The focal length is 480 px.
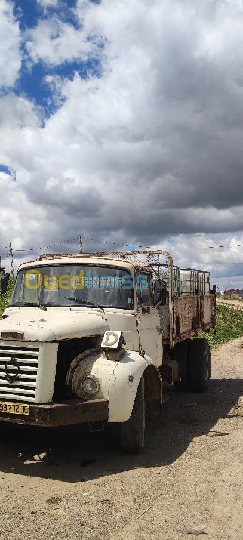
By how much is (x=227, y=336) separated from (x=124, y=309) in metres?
14.7

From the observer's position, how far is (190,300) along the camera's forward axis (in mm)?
9670

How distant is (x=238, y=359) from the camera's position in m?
14.6

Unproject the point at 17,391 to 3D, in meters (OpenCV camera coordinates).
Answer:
(-1.14, 1.33, 5.28)

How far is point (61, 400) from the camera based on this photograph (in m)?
5.47

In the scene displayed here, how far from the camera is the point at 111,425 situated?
233 inches

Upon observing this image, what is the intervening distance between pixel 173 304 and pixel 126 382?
2980 millimetres

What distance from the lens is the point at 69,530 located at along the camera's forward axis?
13.4 feet

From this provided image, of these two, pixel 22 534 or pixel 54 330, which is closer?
pixel 22 534

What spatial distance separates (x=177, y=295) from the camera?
921 cm

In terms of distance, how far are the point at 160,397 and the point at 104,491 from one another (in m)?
1.86

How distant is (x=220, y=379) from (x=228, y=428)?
4429mm

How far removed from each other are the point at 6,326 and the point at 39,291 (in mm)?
1301

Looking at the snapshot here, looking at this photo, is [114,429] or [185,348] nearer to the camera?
[114,429]

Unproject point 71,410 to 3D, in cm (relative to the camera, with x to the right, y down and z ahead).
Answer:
(-54, 153, 522)

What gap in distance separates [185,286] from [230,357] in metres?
6.04

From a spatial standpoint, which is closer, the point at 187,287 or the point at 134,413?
the point at 134,413

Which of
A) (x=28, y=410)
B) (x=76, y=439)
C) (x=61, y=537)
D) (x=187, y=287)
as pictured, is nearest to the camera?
(x=61, y=537)

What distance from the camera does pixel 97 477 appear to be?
5255 millimetres

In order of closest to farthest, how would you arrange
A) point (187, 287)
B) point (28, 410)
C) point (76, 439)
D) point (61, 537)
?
point (61, 537) < point (28, 410) < point (76, 439) < point (187, 287)

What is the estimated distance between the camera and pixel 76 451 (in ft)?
19.8

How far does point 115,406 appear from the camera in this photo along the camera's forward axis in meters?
5.39

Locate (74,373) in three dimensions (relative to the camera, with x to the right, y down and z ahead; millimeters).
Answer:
(-542, 1198, 5542)
